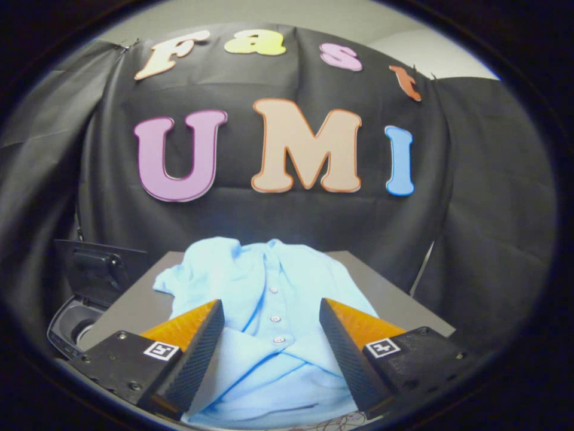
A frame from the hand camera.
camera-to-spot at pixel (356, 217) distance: 597 mm
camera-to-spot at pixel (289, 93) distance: 470 mm
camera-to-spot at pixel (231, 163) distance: 486 mm
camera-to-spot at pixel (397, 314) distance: 162 mm
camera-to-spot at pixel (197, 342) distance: 73 mm
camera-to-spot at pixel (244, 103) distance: 452 mm
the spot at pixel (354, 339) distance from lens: 78 mm
